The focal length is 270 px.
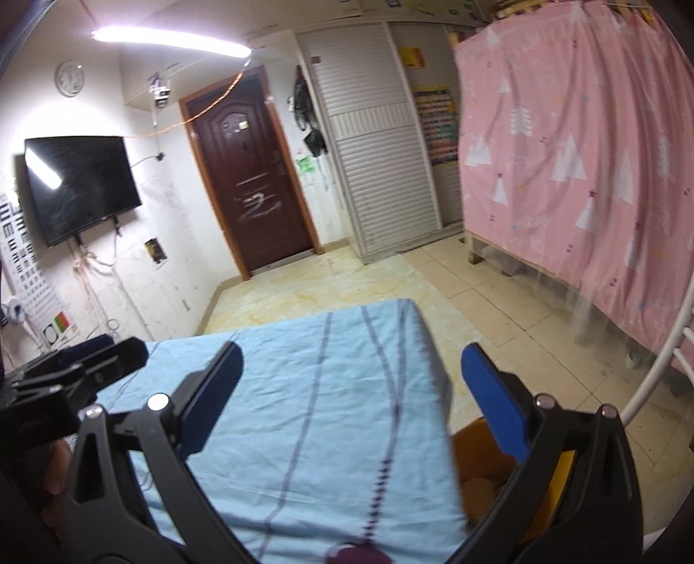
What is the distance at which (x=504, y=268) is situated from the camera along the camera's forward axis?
150.2 cm

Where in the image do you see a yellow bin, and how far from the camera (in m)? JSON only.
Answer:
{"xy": [482, 455], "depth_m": 0.284}

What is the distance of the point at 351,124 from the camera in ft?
5.776

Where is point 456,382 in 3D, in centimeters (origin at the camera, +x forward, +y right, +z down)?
(100.0, 44.5, 46.2)

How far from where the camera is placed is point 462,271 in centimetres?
173.6

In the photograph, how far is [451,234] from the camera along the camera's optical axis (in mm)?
2265

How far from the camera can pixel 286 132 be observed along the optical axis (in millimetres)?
2192

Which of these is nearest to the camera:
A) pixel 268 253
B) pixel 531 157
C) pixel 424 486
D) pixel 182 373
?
pixel 424 486

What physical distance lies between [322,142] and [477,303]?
4.975ft

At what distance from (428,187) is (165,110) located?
2628mm

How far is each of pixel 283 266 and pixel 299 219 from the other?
0.511m

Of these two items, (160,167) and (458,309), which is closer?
(458,309)

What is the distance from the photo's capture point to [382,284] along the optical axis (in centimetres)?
188.1

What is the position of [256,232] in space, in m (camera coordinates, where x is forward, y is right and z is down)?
(2.577, -0.964, -0.418)

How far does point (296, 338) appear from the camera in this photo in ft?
1.091

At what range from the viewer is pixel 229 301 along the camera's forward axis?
7.606ft

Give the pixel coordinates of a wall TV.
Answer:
[83,186]

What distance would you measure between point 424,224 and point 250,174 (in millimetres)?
1717

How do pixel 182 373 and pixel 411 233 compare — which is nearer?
pixel 182 373
